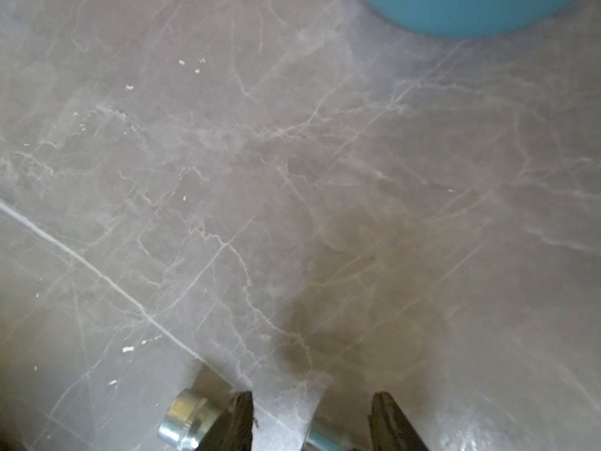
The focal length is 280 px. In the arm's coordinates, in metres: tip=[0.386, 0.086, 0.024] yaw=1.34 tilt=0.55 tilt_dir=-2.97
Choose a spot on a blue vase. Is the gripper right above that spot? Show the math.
Blue vase: pixel (459, 18)
Spot straight below the gripper: (313, 386)
Error right in the image ≈ 0.050 m
Error up in the image ≈ 0.120 m
Image right, in the arm's axes = (cos(yaw), sin(yaw)) = (cos(1.34), sin(1.34)) = (0.229, 0.973)
Image up, in the arm's axes = (-sin(yaw), cos(yaw)) = (-0.973, 0.229)
Move = error right × image right + error up × image up = 0.050 × (0.229, 0.973) + 0.120 × (-0.973, 0.229) = (-0.105, 0.076) m
Target = tip + move = (0.386, 0.086) + (-0.105, 0.076) = (0.281, 0.162) m
Length of the move = √((-0.105)² + 0.076²) = 0.130 m
Lined up (within 0.02 m)? 0.130 ≥ 0.02, so no
